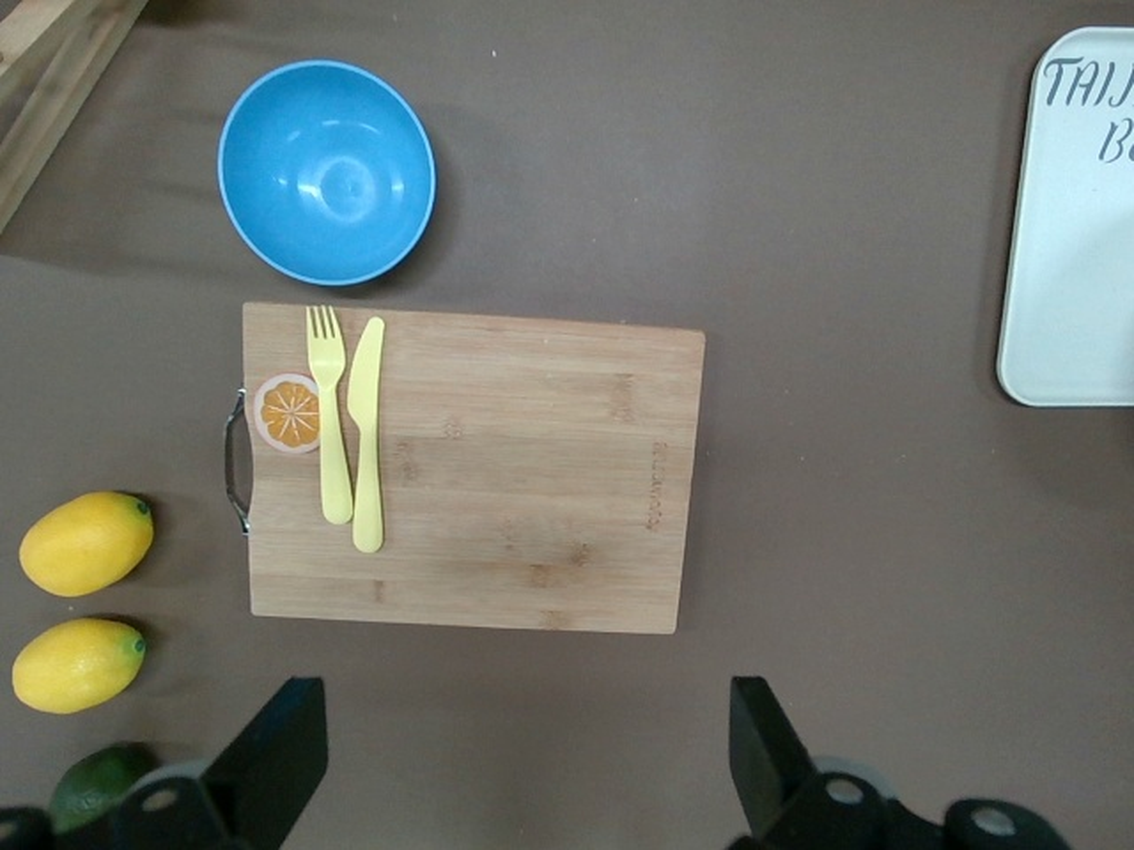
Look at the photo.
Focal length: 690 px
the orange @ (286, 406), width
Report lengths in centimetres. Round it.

5 cm

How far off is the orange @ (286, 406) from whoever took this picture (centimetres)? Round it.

49 cm

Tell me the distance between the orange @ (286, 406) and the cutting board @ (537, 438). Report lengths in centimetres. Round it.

18 cm

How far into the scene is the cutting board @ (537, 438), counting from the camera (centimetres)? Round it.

50 cm

